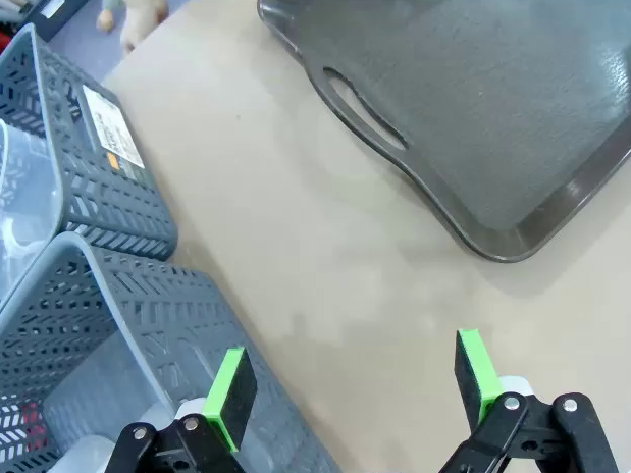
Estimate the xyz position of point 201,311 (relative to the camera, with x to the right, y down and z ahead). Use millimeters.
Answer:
(-70, 46, 218)

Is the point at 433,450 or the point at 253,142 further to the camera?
the point at 253,142

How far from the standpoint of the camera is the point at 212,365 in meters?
0.185

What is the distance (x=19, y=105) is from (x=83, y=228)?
224mm

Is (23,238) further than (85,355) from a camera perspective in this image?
No

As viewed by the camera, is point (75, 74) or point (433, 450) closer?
point (433, 450)

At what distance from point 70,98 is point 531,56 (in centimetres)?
35.1

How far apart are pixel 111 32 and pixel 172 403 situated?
220.5cm

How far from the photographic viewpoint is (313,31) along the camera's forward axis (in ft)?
0.900

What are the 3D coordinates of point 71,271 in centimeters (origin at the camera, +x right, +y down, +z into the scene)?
(-13.7, 1.9, 17.6)

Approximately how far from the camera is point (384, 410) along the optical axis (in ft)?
0.757

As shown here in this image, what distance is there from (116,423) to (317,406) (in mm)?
191

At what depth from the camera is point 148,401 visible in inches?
10.51

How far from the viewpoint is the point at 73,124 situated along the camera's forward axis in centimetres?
20.3

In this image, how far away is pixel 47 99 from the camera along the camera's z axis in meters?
0.181

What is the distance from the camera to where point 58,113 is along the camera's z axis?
0.188 metres

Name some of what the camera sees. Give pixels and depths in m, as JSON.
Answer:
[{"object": "tray", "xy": [500, 108], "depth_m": 0.232}]

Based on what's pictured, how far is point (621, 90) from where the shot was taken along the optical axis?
207 mm
